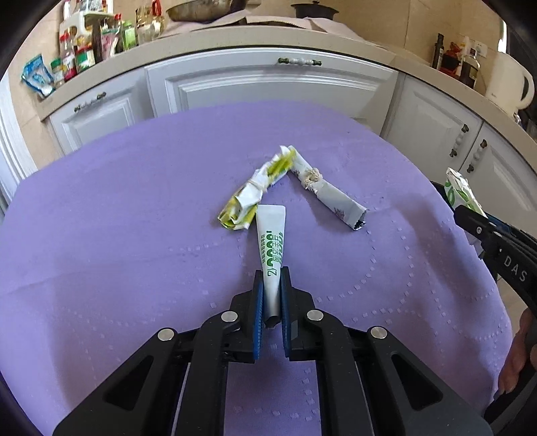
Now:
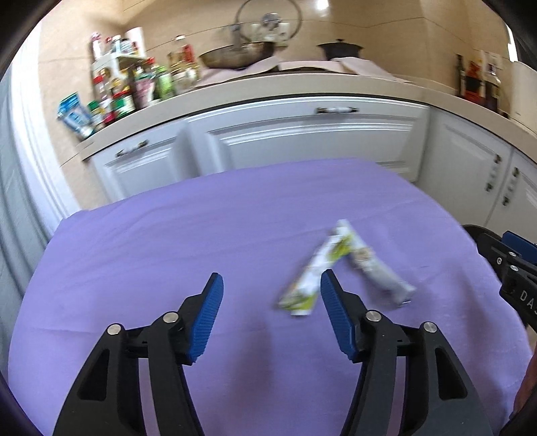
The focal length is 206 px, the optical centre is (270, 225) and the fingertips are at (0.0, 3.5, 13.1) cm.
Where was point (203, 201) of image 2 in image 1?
[153, 137]
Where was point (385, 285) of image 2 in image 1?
[337, 206]
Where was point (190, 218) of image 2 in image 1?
[139, 153]
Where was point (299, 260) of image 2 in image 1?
[243, 178]
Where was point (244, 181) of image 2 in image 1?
[196, 118]
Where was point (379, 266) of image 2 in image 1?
[329, 187]
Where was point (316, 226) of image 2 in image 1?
[266, 153]
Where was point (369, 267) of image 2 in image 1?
[318, 188]
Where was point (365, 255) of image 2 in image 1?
[312, 176]
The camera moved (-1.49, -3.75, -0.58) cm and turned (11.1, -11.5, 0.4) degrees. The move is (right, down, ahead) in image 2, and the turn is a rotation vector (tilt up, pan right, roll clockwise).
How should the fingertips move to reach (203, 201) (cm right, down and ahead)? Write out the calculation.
In image 1: (153, 137)
Lens distortion: too large to triangulate
Depth by eye ≈ 30.0 cm
Right of the camera ≈ -10.2 cm
Down from the camera ≈ -3.6 cm
From the fingertips = (right, down, depth) − fingertips = (-10.2, -3.6, 30.0) − (0.0, 3.5, 13.1) = (-10.2, -7.1, 16.9) cm
Between the fingers? no
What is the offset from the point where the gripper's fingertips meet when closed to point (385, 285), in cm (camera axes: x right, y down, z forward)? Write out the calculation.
In image 1: (337, 206)
Lens distortion: too large to triangulate
Depth by eye ≈ 14.8 cm
Right of the camera ≈ 9.6 cm
Down from the camera ≈ 5.1 cm
From the fingertips = (right, down, depth) − fingertips = (9.6, 5.1, 14.8) − (0.0, 3.5, 13.1) = (9.6, 1.6, 1.7) cm
Between the fingers? no
